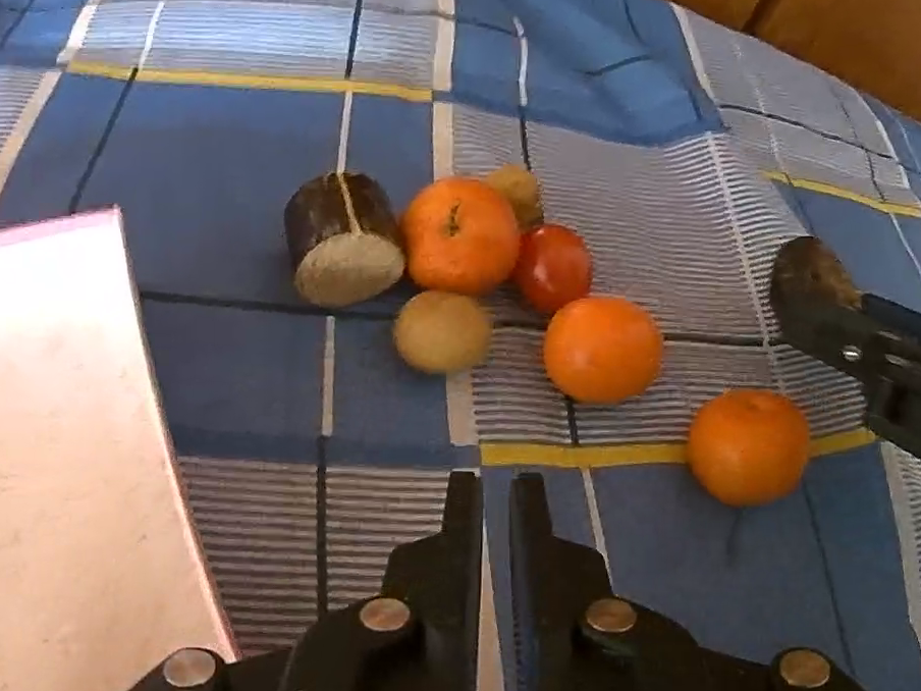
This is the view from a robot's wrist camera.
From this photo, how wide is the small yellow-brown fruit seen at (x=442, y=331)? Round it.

3 cm

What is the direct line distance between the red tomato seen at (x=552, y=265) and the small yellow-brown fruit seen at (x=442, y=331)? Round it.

4 cm

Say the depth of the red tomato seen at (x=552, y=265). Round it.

20 cm

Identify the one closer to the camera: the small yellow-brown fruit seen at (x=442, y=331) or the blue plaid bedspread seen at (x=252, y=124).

the small yellow-brown fruit

